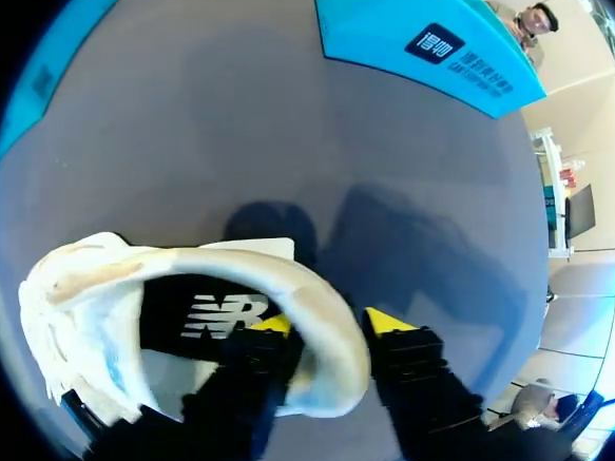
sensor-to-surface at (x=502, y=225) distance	256 millimeters
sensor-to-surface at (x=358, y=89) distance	197 millimeters
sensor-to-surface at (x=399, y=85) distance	213 millimeters
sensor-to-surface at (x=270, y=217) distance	169 millimeters
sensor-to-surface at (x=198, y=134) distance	156 millimeters
